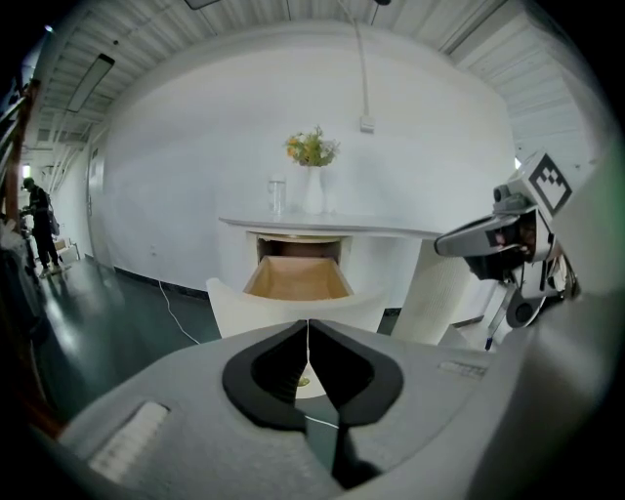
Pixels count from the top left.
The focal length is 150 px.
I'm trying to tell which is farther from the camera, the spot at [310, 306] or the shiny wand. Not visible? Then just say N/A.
N/A
